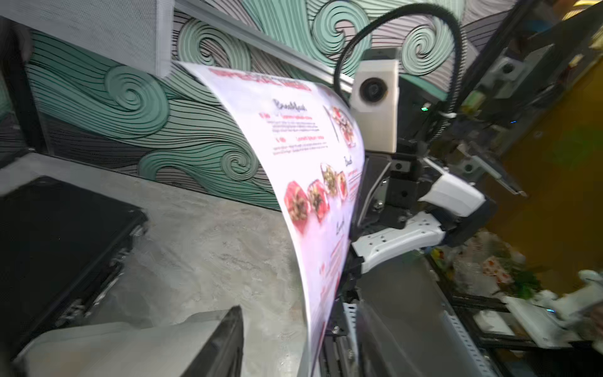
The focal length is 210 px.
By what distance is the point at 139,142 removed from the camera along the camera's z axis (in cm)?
59.6

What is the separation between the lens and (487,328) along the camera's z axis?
659 mm

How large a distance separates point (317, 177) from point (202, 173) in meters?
0.655

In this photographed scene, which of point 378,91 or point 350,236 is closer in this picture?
point 350,236

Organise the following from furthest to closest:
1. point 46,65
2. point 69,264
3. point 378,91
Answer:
point 46,65, point 69,264, point 378,91

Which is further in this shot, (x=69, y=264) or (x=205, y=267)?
(x=205, y=267)

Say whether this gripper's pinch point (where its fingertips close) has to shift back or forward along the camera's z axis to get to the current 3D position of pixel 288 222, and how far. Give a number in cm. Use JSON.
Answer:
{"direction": "back", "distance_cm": 2.0}

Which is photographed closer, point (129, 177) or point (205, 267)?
point (205, 267)

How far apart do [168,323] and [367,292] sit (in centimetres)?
48.0

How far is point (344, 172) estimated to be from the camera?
0.124 meters

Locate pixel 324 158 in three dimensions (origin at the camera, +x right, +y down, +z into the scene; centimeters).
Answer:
(1.4, -1.5, 10.6)

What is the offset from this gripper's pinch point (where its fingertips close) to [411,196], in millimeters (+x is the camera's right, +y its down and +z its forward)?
(113, -46, 116)

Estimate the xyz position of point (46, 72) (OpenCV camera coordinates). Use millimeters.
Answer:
(-577, -258, 486)

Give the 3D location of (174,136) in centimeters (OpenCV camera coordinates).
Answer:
(-34.6, -14.8, 59.8)

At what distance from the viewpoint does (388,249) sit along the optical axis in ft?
1.486

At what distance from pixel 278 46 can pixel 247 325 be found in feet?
1.860

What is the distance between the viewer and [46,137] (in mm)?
558

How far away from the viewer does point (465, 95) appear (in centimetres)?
64.0

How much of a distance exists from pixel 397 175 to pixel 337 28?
448mm

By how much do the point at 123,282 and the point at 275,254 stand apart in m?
0.316

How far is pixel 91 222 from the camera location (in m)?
0.384

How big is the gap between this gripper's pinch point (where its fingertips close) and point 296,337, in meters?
0.405

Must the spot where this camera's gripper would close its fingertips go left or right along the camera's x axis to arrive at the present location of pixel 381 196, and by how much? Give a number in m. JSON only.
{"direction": "right", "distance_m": 0.080}

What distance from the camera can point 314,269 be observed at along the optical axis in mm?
86

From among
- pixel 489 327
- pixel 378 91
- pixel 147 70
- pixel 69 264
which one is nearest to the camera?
pixel 378 91

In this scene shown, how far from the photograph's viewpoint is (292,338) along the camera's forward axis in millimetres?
427
